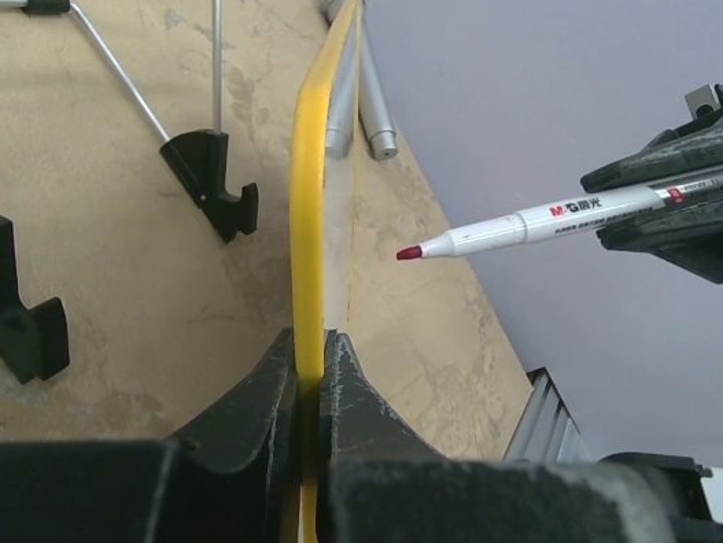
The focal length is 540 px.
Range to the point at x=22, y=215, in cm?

Somewhere near 23.7 cm.

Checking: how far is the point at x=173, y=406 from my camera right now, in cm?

Estimated at 26.0 cm.

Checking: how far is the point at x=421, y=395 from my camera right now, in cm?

It's 44.9 cm away.

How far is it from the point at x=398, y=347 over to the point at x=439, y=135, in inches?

Best guess: 13.4 in.

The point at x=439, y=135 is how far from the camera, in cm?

Approximately 68.6 cm.

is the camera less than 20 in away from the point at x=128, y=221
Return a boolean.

True

